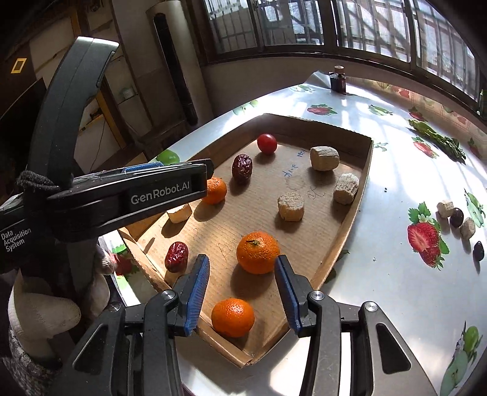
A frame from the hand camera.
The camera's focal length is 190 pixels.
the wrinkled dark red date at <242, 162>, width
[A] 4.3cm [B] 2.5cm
B
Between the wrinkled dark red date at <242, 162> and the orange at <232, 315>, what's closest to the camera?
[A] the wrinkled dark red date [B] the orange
B
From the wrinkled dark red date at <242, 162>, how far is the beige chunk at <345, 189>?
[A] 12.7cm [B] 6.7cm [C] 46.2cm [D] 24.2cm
A
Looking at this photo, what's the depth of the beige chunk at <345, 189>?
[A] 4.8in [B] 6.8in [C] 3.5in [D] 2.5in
B
